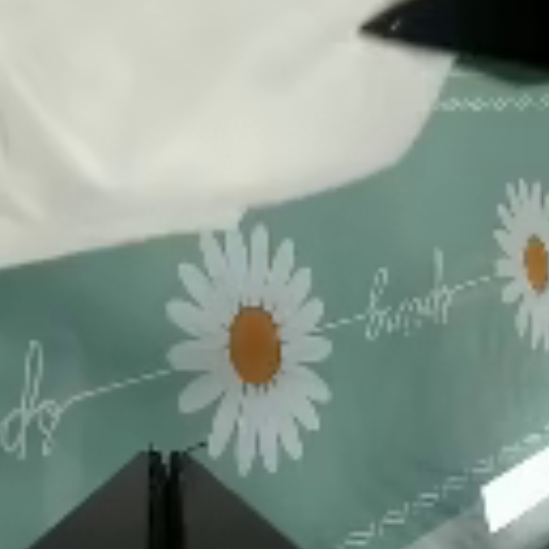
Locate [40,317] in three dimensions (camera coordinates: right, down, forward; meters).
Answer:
(-0.090, 0.016, 0.388)

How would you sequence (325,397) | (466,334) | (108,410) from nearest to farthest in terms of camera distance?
(108,410) < (325,397) < (466,334)

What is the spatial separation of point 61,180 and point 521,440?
0.401m

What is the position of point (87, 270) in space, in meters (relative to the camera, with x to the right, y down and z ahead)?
(-0.075, -0.002, 0.409)

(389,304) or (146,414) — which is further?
(389,304)

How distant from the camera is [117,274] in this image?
0.422 metres

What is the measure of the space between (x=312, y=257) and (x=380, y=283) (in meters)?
0.061

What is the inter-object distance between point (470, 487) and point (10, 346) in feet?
1.133

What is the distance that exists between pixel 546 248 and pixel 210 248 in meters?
0.351

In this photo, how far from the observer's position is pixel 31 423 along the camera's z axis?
0.378 m

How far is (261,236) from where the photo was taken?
50.0cm

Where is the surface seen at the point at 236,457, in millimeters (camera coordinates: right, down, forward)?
(-17, 84, 465)

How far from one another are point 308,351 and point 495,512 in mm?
207

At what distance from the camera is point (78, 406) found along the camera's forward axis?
15.64 inches

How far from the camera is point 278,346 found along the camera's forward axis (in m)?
0.499

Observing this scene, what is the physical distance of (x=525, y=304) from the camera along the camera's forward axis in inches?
27.84

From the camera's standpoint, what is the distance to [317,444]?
513 millimetres

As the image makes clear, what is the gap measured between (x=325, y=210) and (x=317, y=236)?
0.017m

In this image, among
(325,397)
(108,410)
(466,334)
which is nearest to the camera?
(108,410)

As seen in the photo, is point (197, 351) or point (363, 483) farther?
point (363, 483)

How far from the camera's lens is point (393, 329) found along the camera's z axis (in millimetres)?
579

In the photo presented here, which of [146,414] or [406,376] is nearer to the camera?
[146,414]

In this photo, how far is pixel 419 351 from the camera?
1.958ft
